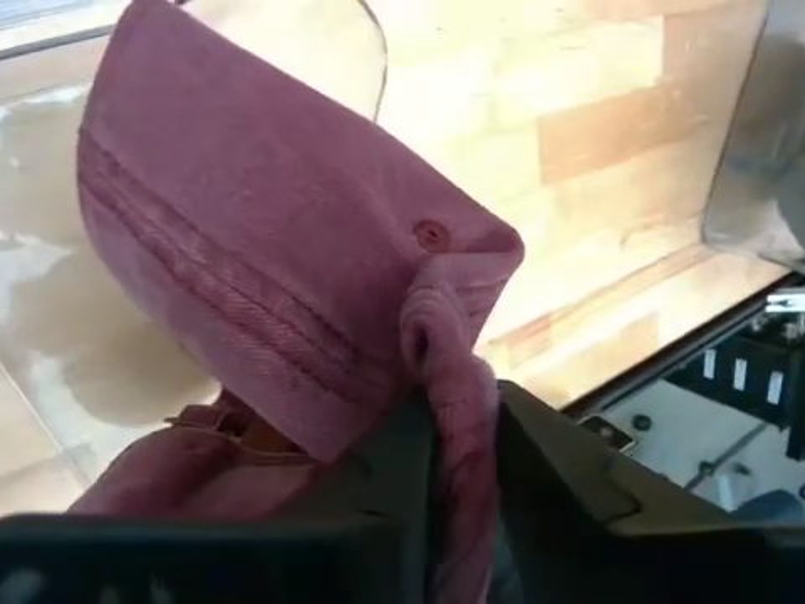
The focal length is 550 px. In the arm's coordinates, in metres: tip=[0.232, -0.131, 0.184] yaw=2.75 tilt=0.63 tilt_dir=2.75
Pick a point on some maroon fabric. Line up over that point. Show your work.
Maroon fabric: at (294, 244)
Going straight down, the gripper lands at: (177, 235)
Error right in the picture ≈ -0.016 m (as if seen from straight overhead; perspective puts the point's pixel right of the landing spot)
Error up in the picture ≈ 0.029 m
Picture right, in the arm's axes = (cos(yaw), sin(yaw)) = (cos(2.75), sin(2.75)) = (-0.924, 0.382)
Picture up, in the arm's axes = (-sin(yaw), cos(yaw)) = (-0.382, -0.924)
Move = error right · picture right + error up · picture up = -0.016 · (-0.924, 0.382) + 0.029 · (-0.382, -0.924) = (0.004, -0.033) m
Goal = tip + move = (0.232, -0.131) + (0.004, -0.033) = (0.236, -0.164) m
Distance to move = √(0.004² + (-0.033)²) = 0.033 m
Lined up already (within 0.02 m)? 0.033 ≥ 0.02, so no
